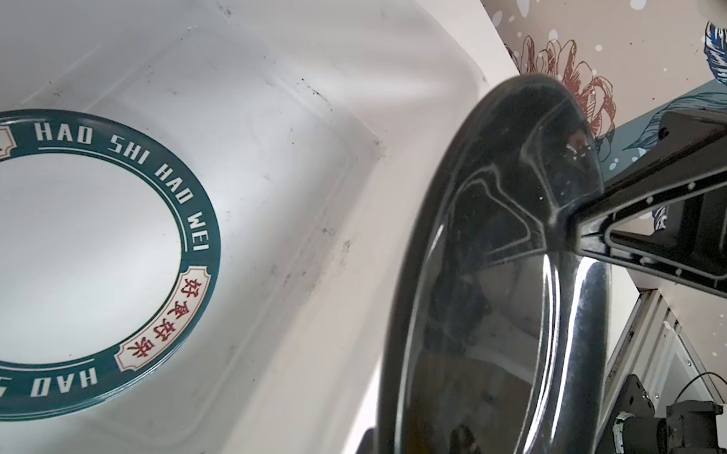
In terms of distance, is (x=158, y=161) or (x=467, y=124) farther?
(x=158, y=161)

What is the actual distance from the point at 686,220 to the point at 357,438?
0.20m

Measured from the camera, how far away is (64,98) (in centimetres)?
33.5

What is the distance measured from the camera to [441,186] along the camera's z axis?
0.257ft

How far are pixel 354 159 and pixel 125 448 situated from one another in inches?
11.85

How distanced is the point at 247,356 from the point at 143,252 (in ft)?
0.36

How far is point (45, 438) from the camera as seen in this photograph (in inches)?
10.94

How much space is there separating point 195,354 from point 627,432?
0.56 metres

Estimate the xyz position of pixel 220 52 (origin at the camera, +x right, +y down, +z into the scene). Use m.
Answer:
(-0.136, -0.162, 0.413)

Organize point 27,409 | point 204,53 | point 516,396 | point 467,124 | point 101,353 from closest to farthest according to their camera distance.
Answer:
point 467,124 → point 516,396 → point 27,409 → point 101,353 → point 204,53

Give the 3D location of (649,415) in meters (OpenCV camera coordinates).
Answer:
(0.445, 0.272, 0.573)

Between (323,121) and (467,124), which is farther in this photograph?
(323,121)

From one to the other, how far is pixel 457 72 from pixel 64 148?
0.32m

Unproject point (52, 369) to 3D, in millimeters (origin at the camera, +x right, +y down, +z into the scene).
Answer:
(-184, 79, 274)

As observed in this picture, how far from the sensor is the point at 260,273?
37.3 cm

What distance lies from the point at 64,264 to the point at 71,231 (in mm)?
22

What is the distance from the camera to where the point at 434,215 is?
2.97 inches

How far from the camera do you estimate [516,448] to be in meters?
0.15

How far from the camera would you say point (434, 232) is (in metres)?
0.07

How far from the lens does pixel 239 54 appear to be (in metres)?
0.42

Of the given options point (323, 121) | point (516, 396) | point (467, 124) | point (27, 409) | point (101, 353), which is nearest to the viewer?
point (467, 124)

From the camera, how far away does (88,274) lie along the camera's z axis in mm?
300

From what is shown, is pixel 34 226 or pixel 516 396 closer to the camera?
pixel 516 396
